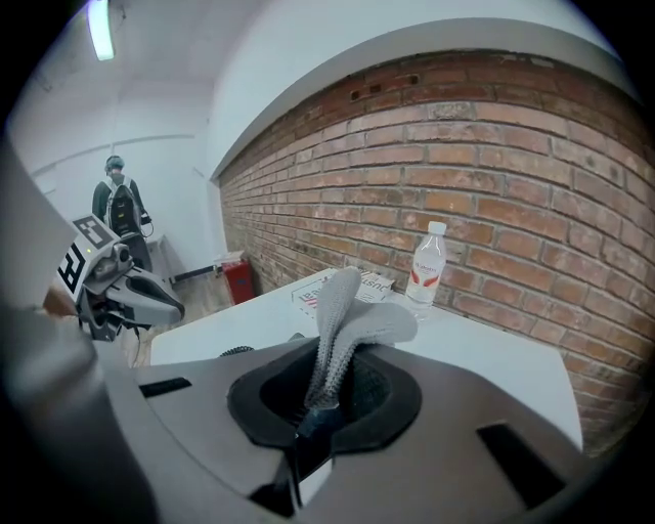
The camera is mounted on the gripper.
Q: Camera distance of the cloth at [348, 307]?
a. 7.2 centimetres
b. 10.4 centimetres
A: b
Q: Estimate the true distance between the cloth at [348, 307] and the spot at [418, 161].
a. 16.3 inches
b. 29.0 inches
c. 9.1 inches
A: a
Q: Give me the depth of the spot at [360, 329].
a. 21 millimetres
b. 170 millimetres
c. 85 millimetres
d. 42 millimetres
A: c
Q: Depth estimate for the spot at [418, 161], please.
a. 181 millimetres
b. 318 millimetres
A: b
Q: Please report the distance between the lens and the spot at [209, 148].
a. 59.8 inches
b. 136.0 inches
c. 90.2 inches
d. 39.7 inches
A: a
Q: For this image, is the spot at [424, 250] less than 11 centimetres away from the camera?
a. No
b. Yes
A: a
